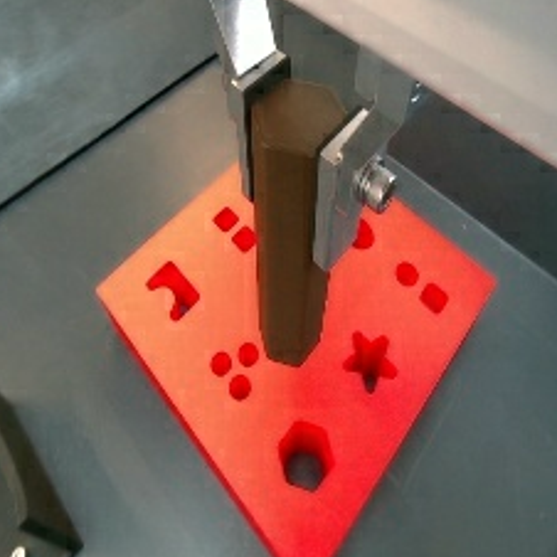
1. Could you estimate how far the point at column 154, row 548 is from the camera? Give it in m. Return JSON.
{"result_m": 0.266}
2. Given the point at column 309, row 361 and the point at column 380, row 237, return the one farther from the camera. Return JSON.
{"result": "point at column 380, row 237"}
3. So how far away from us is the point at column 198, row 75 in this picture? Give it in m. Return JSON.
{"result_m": 0.524}
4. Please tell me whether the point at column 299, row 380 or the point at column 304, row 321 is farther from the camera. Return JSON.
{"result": "point at column 299, row 380"}
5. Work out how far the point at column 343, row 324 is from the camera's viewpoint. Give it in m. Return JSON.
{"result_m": 0.290}
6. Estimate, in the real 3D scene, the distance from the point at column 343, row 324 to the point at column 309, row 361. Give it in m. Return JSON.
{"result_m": 0.036}
